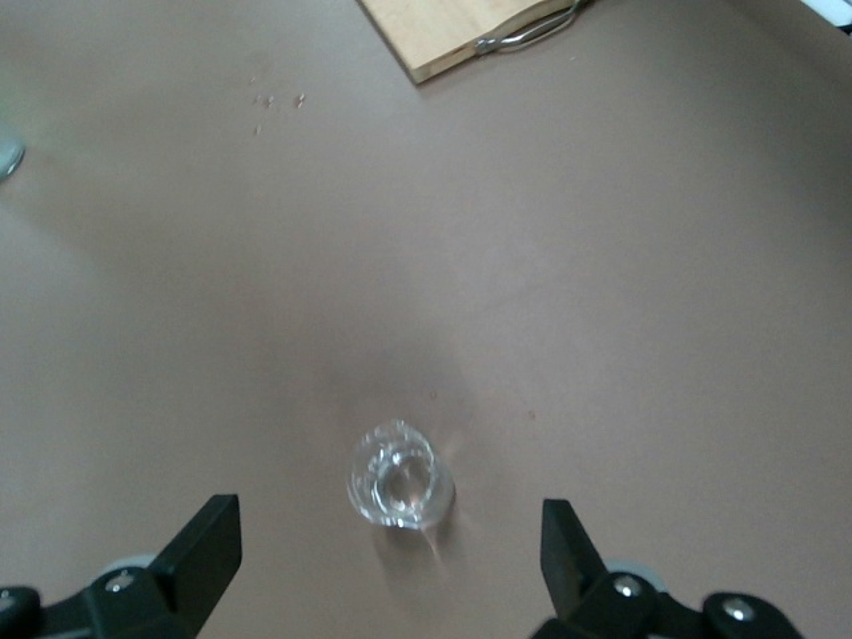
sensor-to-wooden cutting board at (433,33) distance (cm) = 47
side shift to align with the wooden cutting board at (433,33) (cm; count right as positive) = 2
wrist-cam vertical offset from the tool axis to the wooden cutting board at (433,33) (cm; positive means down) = -29
